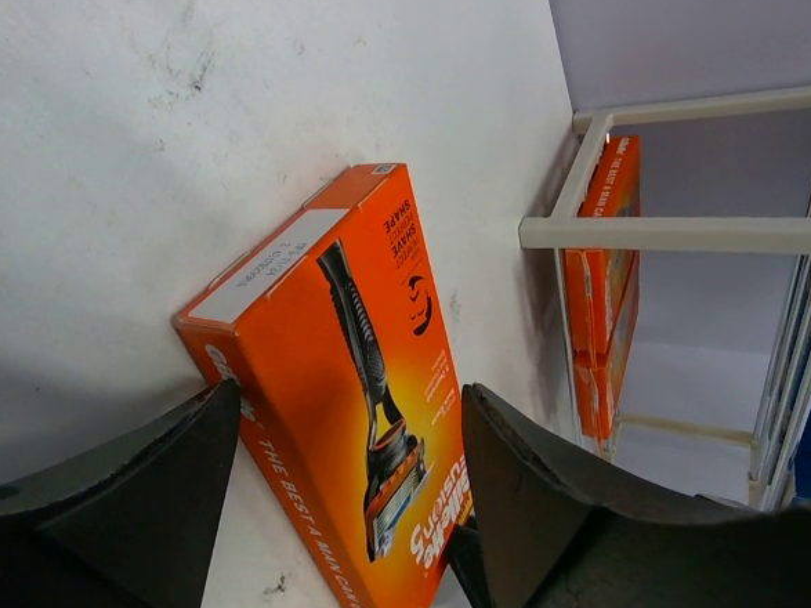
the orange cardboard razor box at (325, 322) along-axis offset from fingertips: 1 inch.
